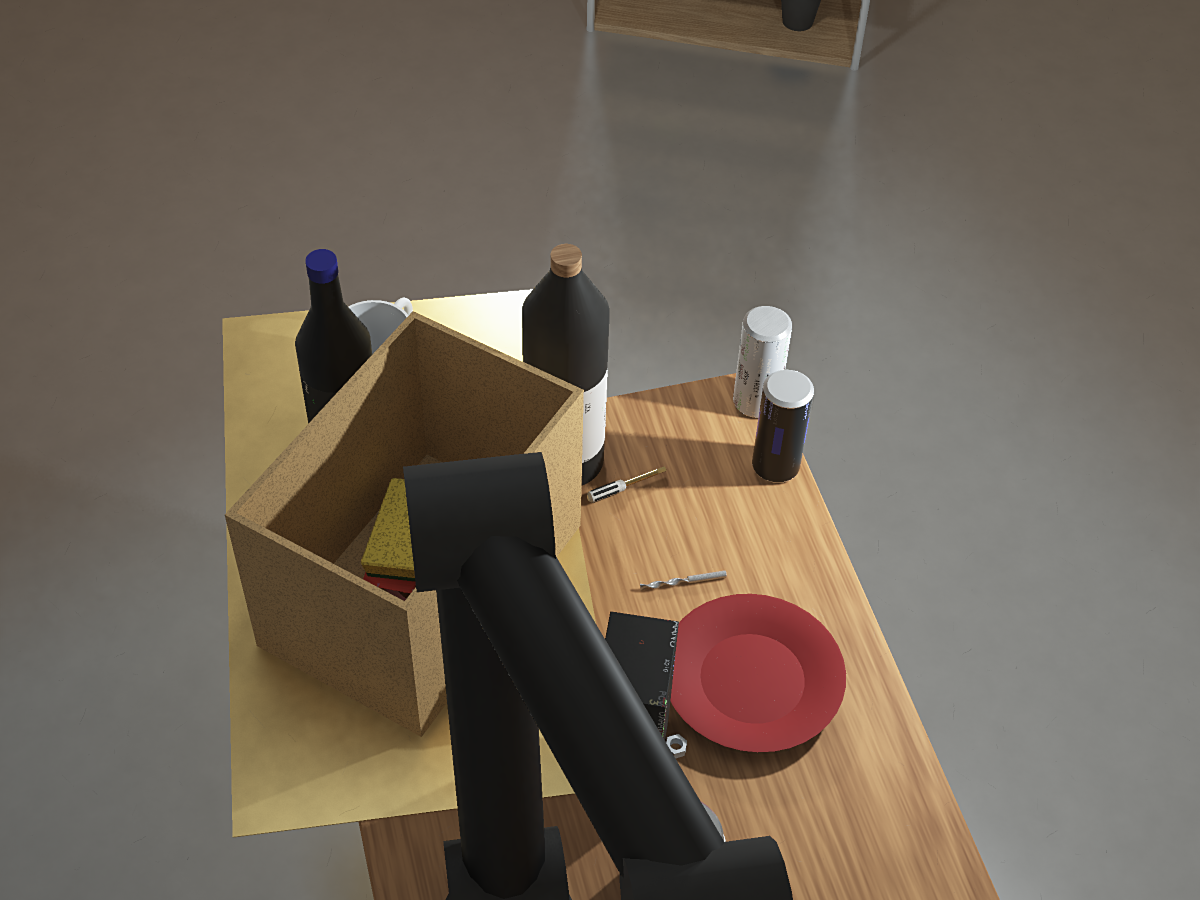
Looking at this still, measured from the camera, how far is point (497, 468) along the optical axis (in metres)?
1.194

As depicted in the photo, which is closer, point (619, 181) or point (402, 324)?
point (402, 324)

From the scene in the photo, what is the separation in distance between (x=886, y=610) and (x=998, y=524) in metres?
0.253

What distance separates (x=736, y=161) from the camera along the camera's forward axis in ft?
10.467

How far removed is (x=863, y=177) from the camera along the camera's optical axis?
317.1cm

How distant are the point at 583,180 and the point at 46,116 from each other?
40.46 inches

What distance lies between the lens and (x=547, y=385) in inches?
65.55

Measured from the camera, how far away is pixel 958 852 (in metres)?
1.595

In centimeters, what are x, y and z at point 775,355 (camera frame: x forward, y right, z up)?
(184.1, 18.9, 10.2)

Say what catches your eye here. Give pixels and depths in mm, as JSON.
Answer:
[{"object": "nut", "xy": [679, 741], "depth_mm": 1656}]

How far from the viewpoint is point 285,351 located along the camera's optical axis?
1.969m

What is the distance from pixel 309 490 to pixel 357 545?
0.494 ft

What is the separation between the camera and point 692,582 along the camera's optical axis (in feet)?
5.828

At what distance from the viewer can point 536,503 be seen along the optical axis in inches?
46.48

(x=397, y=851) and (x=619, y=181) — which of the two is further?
(x=619, y=181)

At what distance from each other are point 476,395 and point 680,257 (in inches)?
52.85

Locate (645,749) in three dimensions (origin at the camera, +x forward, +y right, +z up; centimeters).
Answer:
(111.8, 3.0, -19.6)
